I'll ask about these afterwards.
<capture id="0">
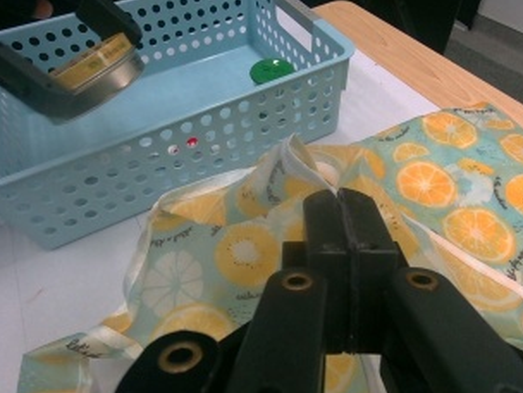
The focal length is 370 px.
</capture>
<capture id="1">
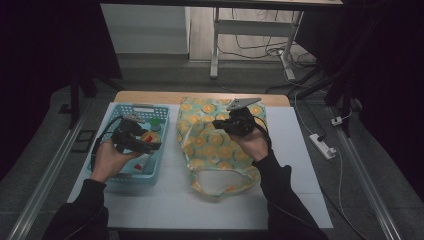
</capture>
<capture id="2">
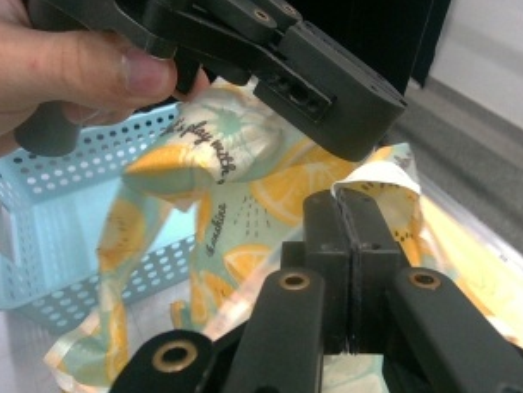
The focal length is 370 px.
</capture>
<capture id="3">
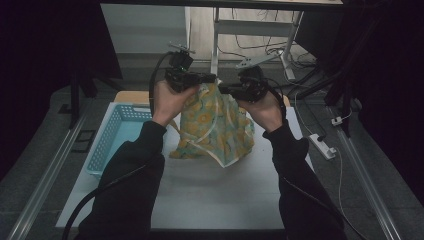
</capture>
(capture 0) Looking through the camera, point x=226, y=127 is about 288 millimeters away.
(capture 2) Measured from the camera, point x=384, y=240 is 81 millimeters away.
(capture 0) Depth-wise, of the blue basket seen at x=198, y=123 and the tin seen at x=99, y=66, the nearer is the tin.
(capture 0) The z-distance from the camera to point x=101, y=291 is 279 millimeters.
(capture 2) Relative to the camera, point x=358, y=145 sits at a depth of 128 millimeters.
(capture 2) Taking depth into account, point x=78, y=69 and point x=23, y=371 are 354 millimeters apart.
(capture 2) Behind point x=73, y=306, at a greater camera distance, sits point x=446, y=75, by 1382 millimeters.
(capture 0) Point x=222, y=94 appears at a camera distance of 411 millimeters.
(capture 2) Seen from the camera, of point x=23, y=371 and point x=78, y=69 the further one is point x=23, y=371.
